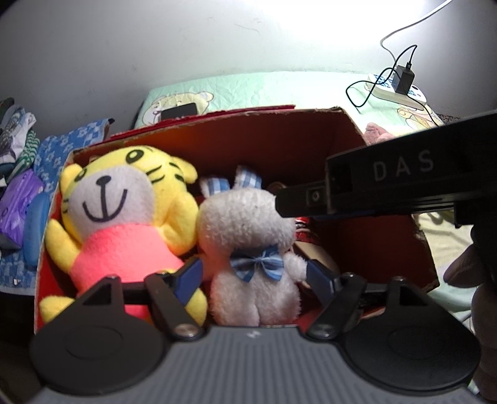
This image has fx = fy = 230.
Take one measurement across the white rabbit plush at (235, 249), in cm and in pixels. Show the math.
Physical size ≈ 7.4 cm
Edge pixels: (200, 255), (293, 240)
Size in pixels = √((293 - 200)² + (255 - 240)²) = 94 px
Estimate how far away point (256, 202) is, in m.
0.164
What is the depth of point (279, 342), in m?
0.055
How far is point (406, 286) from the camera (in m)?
0.078
